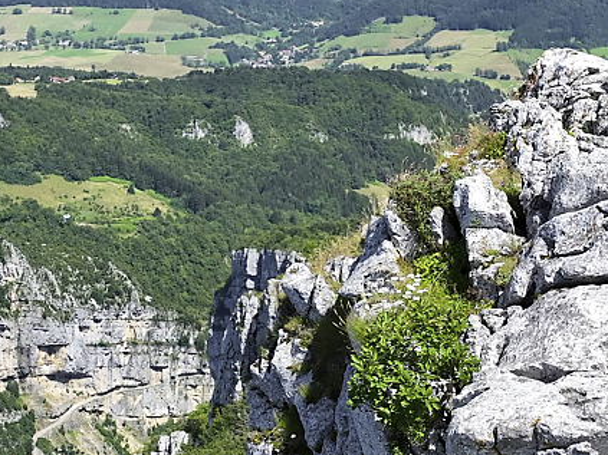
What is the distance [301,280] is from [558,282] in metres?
8.60

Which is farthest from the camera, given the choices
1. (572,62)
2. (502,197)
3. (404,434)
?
(572,62)

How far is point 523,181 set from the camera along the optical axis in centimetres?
1995

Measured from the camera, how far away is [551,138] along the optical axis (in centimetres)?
2115

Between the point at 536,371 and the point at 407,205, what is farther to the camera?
the point at 407,205

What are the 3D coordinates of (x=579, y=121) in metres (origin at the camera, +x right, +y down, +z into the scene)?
(5.40, -2.07, 22.12)

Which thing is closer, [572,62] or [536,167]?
[536,167]

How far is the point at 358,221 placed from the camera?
3028cm

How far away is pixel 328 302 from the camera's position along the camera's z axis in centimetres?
2281

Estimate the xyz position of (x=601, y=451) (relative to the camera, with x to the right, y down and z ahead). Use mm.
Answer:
(3757, 2829, 14155)

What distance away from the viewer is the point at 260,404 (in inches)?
1017

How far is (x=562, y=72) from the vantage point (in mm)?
24086

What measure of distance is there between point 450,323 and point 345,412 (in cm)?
448

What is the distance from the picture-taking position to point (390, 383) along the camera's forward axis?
16337 millimetres

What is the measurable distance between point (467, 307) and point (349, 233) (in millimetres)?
10282

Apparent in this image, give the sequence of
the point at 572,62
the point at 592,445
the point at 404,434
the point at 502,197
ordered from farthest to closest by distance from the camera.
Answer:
the point at 572,62, the point at 502,197, the point at 404,434, the point at 592,445

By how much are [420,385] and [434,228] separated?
4.92 m

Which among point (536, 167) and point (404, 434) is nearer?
point (404, 434)

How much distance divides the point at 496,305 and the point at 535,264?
0.97m

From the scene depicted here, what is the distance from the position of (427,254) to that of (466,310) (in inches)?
108

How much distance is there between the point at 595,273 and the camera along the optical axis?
16386 millimetres

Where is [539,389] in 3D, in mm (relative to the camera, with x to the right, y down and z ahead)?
(3095, 2130, 14737)

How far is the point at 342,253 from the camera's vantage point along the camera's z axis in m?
24.6
